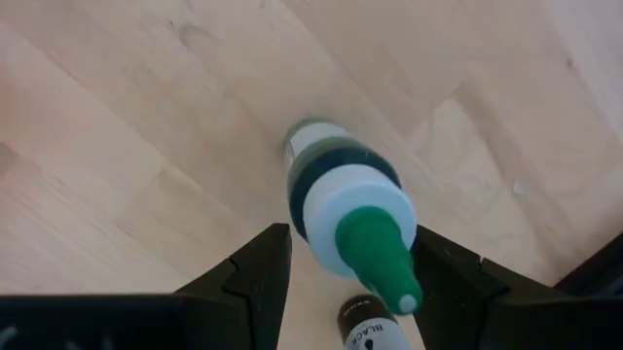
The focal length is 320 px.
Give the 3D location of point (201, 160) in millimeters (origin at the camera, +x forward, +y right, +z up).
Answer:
(163, -57, 8)

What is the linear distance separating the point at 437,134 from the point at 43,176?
205 mm

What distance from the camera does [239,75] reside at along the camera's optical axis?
0.154 metres

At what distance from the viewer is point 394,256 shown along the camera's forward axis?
0.211ft

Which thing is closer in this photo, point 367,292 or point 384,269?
point 384,269

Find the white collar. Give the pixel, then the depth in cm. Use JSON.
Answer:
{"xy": [337, 219], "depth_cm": 7.7}

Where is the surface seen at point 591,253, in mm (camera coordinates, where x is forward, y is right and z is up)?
(211, 188, -52)

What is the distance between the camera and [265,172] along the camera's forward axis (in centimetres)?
16.9

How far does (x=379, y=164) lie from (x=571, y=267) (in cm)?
20.8

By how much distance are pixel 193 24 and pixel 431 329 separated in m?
0.153

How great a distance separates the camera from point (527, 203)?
19.4cm

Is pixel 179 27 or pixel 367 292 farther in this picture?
pixel 367 292

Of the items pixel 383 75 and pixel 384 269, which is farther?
pixel 383 75

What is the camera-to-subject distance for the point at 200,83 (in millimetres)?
153

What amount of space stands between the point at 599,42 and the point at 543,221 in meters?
0.106

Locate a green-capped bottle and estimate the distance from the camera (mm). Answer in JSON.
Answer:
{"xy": [342, 190], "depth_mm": 76}

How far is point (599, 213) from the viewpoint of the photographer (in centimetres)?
20.3

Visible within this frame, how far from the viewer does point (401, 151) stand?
0.574 feet

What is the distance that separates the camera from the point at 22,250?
0.538 feet
